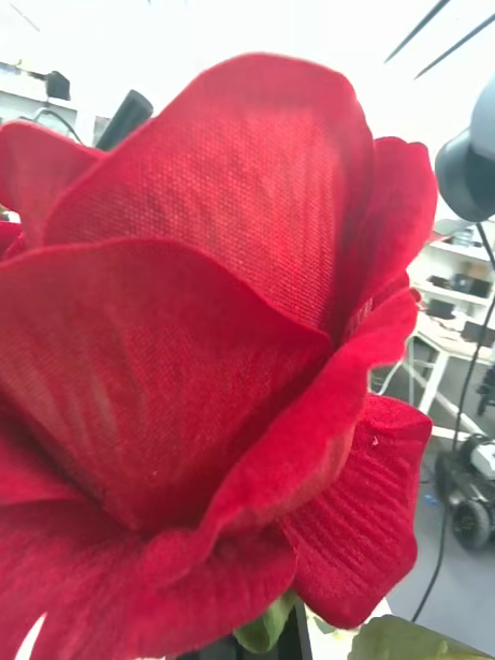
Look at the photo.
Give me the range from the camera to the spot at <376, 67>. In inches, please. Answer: Somewhere near 154.2 inches.
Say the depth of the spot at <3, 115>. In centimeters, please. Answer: Around 519.8 centimeters.
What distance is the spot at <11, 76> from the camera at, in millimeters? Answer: The depth is 5117 millimeters.
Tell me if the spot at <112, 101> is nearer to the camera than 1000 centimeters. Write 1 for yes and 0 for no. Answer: 1
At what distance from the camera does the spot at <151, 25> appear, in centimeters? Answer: Roughly 418.9 centimeters.
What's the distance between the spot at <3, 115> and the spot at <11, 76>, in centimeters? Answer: Roughly 47.1 centimeters in a straight line.
